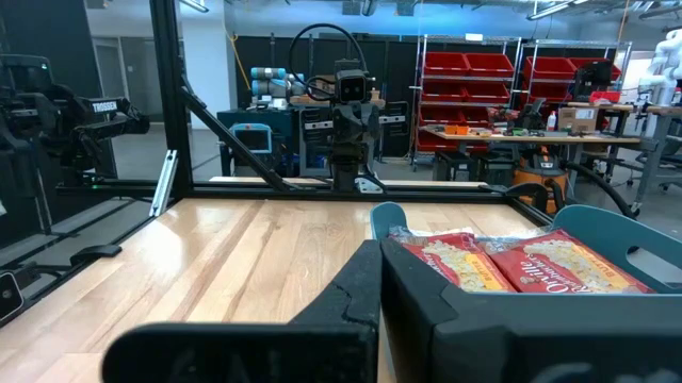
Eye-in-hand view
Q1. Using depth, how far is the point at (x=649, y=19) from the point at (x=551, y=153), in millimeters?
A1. About 2908 millimeters.

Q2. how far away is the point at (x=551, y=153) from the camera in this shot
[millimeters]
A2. 3111 millimeters, roughly.

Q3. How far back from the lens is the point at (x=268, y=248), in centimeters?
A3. It's about 53.9 centimeters away.

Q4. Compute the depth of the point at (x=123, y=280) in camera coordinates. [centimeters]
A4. Estimated at 44.1 centimeters.

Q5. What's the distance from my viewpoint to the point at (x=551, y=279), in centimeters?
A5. Roughly 32.0 centimeters from the viewpoint.

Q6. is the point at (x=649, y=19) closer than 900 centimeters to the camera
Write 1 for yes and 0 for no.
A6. 1

